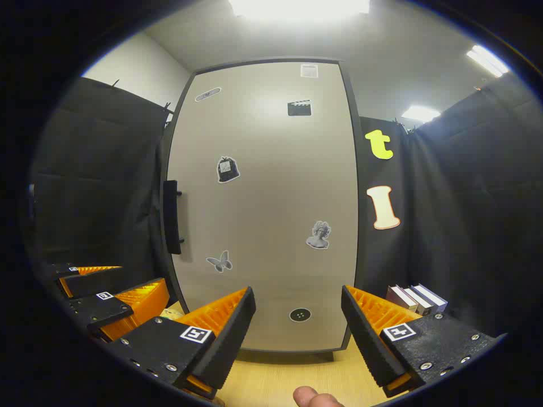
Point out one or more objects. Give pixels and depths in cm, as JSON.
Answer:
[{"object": "handle", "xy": [172, 217], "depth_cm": 29.1}]

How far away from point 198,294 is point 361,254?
0.345 meters

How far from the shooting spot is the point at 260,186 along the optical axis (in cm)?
30.7

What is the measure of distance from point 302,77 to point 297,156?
21.8cm

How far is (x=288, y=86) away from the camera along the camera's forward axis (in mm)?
303

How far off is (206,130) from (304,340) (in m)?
0.559

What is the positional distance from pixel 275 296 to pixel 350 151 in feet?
1.099

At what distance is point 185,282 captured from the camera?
329 mm

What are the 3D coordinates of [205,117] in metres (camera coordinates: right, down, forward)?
(-0.145, -0.203, 0.327)

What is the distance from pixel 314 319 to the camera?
0.297 metres

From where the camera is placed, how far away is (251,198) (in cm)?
30.9

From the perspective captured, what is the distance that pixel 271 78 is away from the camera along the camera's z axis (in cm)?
31.0

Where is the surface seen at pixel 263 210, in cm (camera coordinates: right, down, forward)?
(-1.3, 1.4, 30.6)

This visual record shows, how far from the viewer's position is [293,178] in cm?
29.8

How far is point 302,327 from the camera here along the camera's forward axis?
301mm
